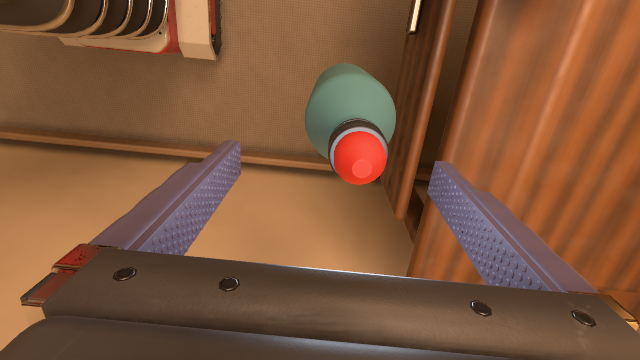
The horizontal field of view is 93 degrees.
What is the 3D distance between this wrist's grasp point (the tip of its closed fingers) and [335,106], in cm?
4.1

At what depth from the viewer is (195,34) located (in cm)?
95.4

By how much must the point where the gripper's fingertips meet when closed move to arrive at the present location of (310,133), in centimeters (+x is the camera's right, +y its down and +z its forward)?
(-1.8, -2.8, 3.1)

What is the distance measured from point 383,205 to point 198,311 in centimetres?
99.8

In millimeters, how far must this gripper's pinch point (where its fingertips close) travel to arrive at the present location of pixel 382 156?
55

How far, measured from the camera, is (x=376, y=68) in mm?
1121

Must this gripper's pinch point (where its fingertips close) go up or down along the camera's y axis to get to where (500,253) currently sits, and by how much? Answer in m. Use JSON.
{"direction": "down", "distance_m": 0.038}

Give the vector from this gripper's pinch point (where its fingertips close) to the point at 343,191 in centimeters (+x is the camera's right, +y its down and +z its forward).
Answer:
(7.4, 5.0, 89.3)

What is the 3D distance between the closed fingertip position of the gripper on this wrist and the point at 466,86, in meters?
0.250

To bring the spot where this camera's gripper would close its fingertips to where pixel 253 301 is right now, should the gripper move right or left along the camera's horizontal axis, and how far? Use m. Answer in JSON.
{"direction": "left", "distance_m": 0.025}

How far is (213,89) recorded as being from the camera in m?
1.171

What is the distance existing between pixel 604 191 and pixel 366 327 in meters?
0.501

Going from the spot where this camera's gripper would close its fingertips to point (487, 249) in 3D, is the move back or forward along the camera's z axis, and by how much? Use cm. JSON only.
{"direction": "back", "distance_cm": 7.5}

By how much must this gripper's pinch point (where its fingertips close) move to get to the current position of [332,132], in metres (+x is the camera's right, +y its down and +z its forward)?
(-0.003, -0.020, -0.026)

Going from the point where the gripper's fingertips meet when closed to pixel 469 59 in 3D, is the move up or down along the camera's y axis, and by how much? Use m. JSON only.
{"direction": "up", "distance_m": 0.132}

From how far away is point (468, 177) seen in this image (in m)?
0.409

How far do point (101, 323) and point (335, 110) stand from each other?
0.173m

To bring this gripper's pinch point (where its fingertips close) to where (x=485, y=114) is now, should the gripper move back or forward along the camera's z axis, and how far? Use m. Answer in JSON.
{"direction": "forward", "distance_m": 0.167}

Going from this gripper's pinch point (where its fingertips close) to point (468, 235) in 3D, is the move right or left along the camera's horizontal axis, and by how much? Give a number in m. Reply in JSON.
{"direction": "right", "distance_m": 0.062}

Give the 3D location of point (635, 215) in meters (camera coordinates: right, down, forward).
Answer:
(0.430, 0.048, 0.418)
